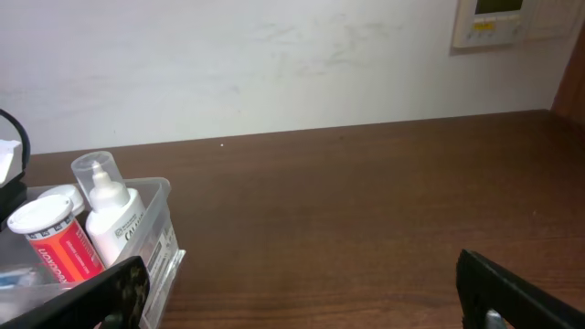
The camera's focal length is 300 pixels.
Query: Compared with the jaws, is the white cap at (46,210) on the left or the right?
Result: Left
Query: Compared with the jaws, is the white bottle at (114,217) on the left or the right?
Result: Left
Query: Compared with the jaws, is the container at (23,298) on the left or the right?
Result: Left
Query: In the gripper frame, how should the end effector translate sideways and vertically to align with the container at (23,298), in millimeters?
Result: Left 177 millimeters, down 92 millimeters
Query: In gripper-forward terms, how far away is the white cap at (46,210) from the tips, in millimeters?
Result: 93 millimeters
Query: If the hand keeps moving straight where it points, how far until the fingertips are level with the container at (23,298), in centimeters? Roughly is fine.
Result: 7 centimeters
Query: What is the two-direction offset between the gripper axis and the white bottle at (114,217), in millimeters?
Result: Left 146 millimeters, down 72 millimeters
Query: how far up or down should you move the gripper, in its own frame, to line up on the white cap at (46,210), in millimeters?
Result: Down 39 millimeters
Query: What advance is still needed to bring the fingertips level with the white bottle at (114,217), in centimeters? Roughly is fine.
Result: 13 centimeters
